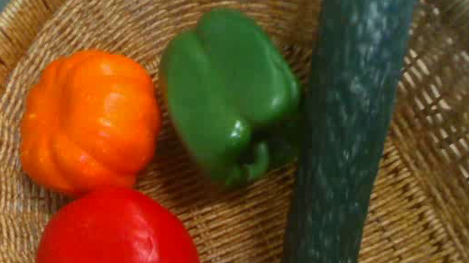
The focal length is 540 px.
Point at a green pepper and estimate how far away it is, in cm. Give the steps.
Location: (231, 90)
Endpoints: (188, 30), (275, 165)
Span in pixels = sqrt((275 - 188)^2 + (165 - 30)^2) = 161 px
Physical span: about 8.3 cm
Distance from the camera = focal length * physical span / span in pixels = 540 * 8.3 / 161 = 27.8 cm
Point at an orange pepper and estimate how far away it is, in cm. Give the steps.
Location: (90, 122)
Endpoints: (75, 194), (106, 52)
Span in pixels = sqrt((106 - 75)^2 + (194 - 52)^2) = 145 px
Physical span: about 7.7 cm
Distance from the camera = focal length * physical span / span in pixels = 540 * 7.7 / 145 = 28.7 cm
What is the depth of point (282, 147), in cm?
27.2
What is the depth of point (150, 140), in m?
0.285
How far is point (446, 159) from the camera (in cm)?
27.9
